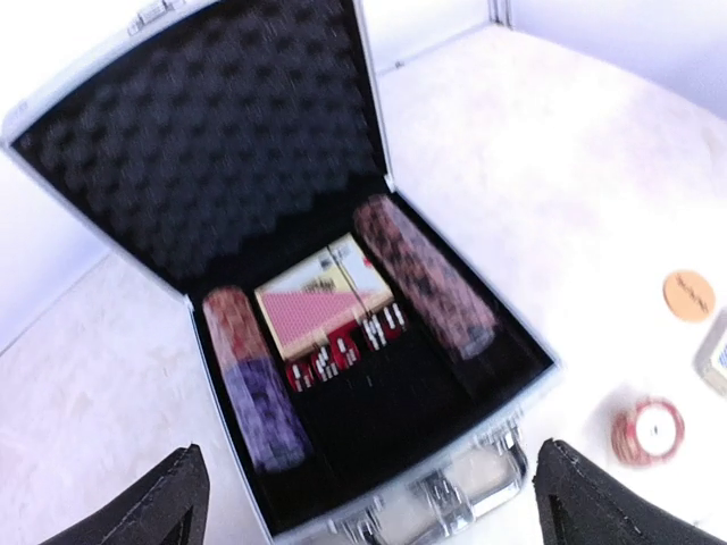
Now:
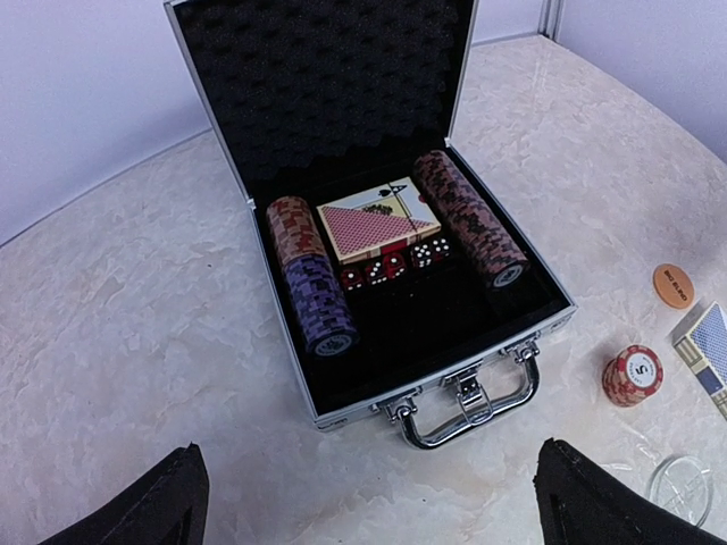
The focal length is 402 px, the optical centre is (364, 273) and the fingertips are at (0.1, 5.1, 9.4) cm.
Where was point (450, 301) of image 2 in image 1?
[414, 384]
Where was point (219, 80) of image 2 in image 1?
[99, 194]
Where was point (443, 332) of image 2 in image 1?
[409, 423]
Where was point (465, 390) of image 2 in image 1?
[437, 492]
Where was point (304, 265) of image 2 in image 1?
[242, 373]
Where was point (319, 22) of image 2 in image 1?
[180, 100]
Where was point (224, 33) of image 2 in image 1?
[80, 147]
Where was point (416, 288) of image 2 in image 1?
[375, 374]
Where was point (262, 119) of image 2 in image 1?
[165, 219]
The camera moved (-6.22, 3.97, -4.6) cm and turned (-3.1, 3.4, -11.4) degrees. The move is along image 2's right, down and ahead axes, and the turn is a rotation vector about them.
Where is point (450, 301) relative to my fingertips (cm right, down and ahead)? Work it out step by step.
Same point in image 1: (414, 384)
Lens distortion: small
Without the rotation = (414, 384) rotated by (3.1, -3.4, 11.4) degrees = (369, 366)
Shift in x = 369 - 450 = -81 px
Pixels from centre = 369 - 364 = 5 px
Depth = (focal length × move right - pixels from centre × move ahead) / shift = (402 × (-6.22) - 5 × (-4.6)) / (-81) = (-2500.44 - (-23)) / (-81) = -2477.44 / (-81) = 30.6 cm
Right of the camera = (x - centre x) × depth / focal length = (450 - 364) × 30.6 / 402 = 6.5 cm
Down from the camera = (y - centre y) × depth / focal length = (301 - 273) × 30.6 / 402 = 2.1 cm
Offset = (right, down, depth) - fingertips = (6.5, 2.1, 30.6) - (0.1, 5.1, 9.4) = (6.4, -3.0, 21.2) cm
Between the fingers? no
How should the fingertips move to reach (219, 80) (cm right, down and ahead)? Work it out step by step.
Same point in image 1: (99, 194)
Lens distortion: too large to triangulate
Depth by eye ≈ 23.8 cm
Right of the camera ≈ -9.8 cm
Down from the camera ≈ -13.0 cm
Offset = (right, down, depth) - fingertips = (-9.8, -13.0, 23.8) - (0.1, 5.1, 9.4) = (-9.9, -18.1, 14.4) cm
Between the fingers? no
